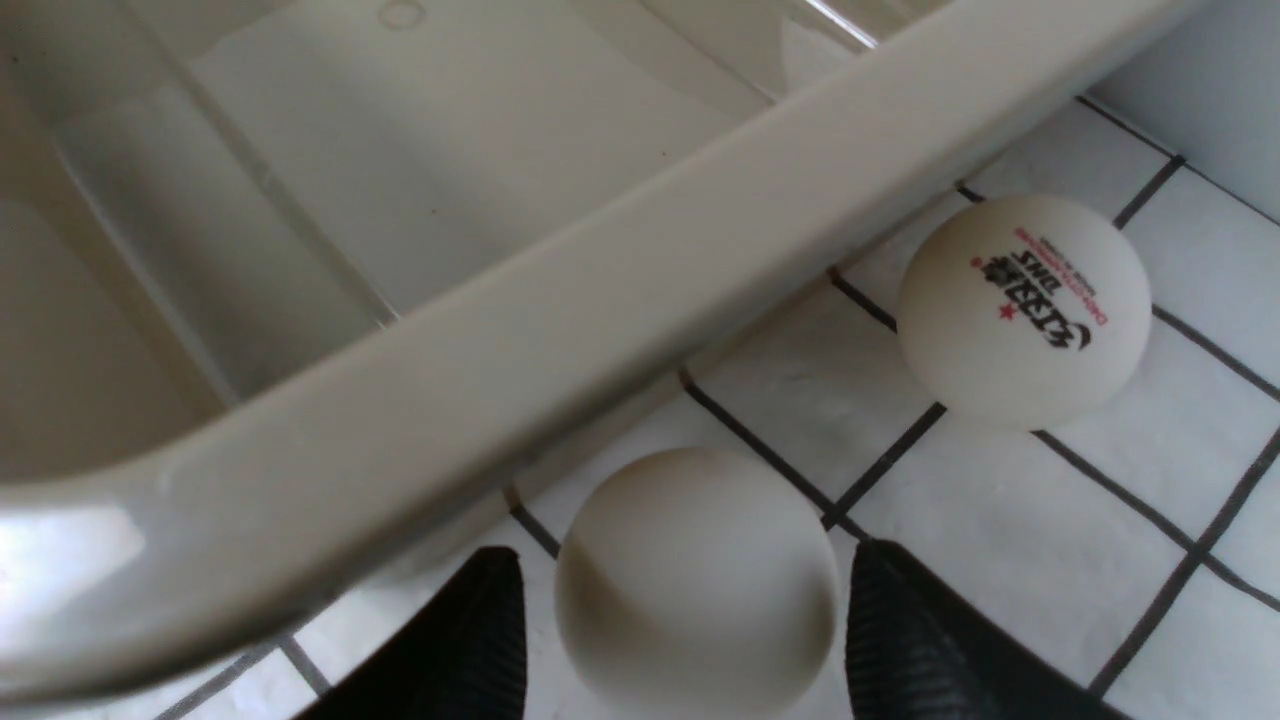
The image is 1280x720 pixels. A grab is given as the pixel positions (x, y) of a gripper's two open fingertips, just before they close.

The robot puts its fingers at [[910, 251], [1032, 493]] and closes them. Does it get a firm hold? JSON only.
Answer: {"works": true}

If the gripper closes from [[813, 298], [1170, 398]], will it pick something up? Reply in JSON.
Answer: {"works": true}

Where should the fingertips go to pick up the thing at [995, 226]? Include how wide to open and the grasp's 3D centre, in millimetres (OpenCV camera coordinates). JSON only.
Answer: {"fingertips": [[845, 270], [1147, 459]], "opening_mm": 61, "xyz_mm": [59, -3, 164]}

